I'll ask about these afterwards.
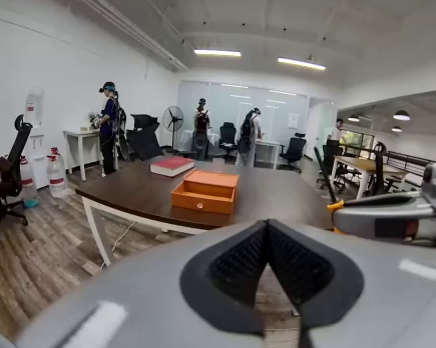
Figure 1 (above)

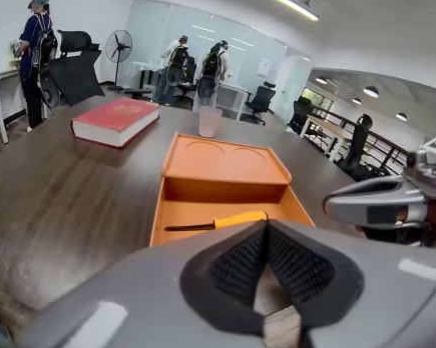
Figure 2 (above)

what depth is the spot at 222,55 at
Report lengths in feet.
7.7 feet or so.

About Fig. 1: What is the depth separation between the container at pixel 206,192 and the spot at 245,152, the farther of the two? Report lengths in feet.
That's about 9.2 feet.

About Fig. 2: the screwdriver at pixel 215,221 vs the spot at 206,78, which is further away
My answer is the spot at 206,78.

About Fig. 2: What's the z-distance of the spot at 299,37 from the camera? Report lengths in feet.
Looks like 8.5 feet.

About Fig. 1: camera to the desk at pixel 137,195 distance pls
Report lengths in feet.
Roughly 2.2 feet from the viewpoint.

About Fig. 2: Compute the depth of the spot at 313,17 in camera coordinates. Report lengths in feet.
5.3 feet, roughly.

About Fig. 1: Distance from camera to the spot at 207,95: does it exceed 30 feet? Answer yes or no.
no

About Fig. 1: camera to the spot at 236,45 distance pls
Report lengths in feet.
Roughly 11.5 feet from the viewpoint.

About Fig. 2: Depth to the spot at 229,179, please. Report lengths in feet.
It's 0.9 feet away.

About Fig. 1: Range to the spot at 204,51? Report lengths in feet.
10.6 feet, roughly.

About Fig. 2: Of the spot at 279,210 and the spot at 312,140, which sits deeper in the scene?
The spot at 312,140 sits farther back.

